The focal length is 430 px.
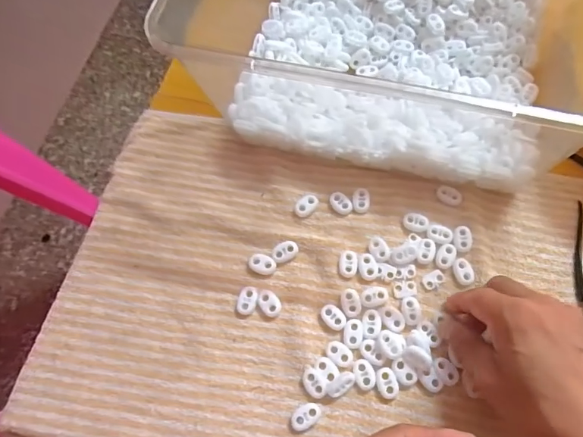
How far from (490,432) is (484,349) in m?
0.071

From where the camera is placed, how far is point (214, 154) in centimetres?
41.1

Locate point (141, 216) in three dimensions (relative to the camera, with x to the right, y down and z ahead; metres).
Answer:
(-0.126, -0.002, 0.394)

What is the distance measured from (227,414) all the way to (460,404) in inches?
6.76

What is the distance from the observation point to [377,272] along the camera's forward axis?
34.2 centimetres

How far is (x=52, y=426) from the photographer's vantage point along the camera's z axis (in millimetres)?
336

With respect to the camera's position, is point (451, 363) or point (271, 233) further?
point (271, 233)

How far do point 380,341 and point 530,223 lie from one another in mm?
168

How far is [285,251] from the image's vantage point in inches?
14.19

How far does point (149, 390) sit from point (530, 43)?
17.68 inches

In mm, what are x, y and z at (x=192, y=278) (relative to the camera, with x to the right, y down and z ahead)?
(-79, 50, 369)

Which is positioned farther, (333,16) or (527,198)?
(333,16)

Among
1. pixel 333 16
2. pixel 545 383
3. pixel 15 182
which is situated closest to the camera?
pixel 545 383

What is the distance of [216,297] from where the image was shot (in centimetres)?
36.0

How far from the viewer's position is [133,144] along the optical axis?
0.421 m

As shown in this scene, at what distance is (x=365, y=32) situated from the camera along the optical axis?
42.8 centimetres

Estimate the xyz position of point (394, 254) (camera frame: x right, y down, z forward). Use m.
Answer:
(0.085, 0.030, 0.343)

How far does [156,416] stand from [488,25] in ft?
1.478

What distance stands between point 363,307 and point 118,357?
0.192 metres

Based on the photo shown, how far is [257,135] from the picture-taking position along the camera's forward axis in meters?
0.370

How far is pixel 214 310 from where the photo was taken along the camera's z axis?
0.355 m

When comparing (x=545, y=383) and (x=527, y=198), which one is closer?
(x=545, y=383)

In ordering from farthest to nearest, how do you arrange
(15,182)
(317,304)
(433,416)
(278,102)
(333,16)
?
(15,182) > (333,16) > (278,102) > (317,304) > (433,416)
